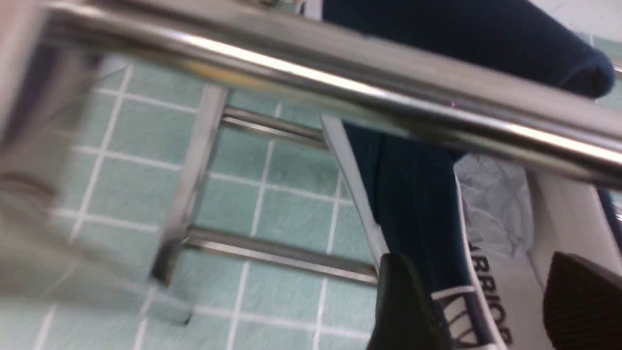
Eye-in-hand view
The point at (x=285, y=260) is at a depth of 0.26m.
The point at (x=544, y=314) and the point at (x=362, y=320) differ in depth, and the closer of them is the point at (x=544, y=314).
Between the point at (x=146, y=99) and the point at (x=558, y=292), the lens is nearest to the point at (x=558, y=292).
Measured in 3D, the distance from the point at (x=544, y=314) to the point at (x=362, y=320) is 0.16m.
